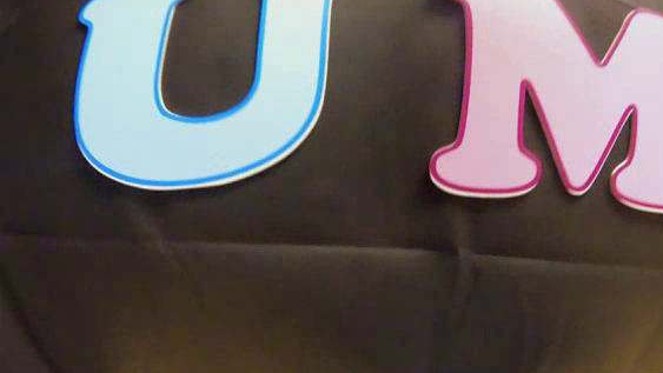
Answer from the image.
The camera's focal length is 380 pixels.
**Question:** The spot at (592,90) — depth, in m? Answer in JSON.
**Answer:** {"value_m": 0.326}

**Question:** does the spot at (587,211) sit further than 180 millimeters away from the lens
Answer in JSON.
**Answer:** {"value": true}

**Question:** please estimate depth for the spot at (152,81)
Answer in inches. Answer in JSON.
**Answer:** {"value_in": 14.4}

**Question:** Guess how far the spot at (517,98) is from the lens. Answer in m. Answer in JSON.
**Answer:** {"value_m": 0.333}

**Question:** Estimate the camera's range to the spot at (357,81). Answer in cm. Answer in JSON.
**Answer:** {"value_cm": 35.8}

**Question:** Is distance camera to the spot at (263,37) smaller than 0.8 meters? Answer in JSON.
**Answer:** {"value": true}

